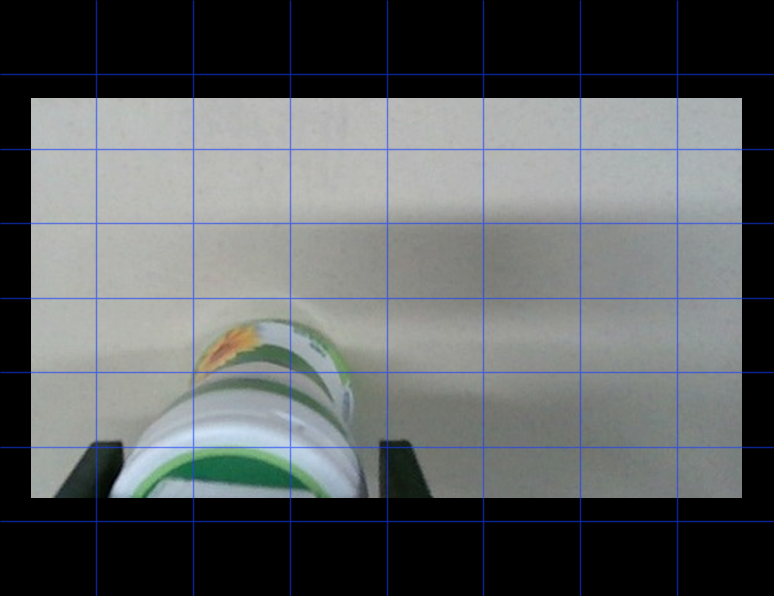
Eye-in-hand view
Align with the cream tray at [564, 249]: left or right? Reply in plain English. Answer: Measured against the claw, the cream tray at [564, 249] lies right.
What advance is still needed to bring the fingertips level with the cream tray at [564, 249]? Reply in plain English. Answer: In the gripper's forward direction, the gap from the tips to the cream tray at [564, 249] measures 2.2 in.
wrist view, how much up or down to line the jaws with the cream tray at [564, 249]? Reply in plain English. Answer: In the wrist camera image, the vertical offset of the cream tray at [564, 249] from the gripper's pointing line is 1.6 in up.
